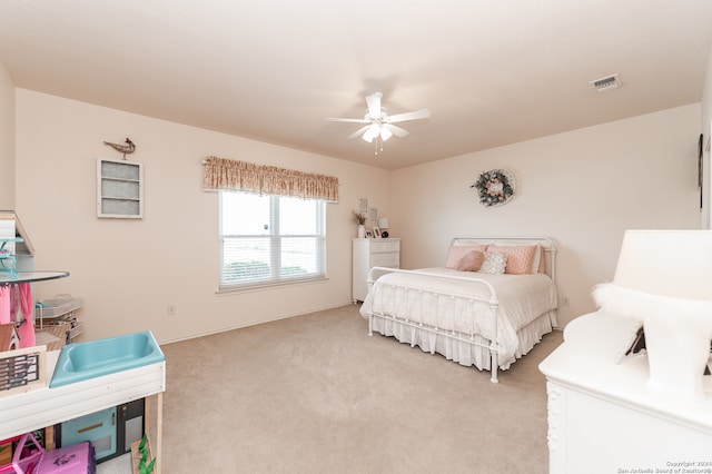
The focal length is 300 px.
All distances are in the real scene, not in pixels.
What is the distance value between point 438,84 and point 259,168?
8.24ft

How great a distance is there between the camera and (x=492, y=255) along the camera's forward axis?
151 inches

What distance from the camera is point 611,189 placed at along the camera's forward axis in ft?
11.3

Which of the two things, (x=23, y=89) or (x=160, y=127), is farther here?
(x=160, y=127)

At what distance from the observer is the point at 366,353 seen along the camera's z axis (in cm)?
307

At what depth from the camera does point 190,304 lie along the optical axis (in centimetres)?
357

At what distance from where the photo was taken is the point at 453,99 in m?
2.80

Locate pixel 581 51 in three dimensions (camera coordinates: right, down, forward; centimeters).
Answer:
(154, -126, 207)

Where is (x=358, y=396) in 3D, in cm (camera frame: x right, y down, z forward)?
(2, 120, 227)

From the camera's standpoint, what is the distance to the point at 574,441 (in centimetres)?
81

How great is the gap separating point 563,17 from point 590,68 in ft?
2.57

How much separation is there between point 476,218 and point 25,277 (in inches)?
181

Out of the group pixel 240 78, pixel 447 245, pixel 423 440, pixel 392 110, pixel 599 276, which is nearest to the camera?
pixel 423 440

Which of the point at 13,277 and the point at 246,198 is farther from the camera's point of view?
the point at 246,198

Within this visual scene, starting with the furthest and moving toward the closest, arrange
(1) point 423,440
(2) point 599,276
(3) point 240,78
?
(2) point 599,276, (3) point 240,78, (1) point 423,440

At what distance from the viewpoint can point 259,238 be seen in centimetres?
417

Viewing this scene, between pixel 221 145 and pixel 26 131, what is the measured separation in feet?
5.50

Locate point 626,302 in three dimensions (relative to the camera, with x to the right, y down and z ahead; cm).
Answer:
(67, 16, 75)

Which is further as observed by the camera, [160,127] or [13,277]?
[160,127]

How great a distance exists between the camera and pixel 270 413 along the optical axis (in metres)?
2.07

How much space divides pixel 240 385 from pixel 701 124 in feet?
15.7

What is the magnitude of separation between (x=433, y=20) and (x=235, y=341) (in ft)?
11.5

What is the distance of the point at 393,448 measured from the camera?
5.67ft
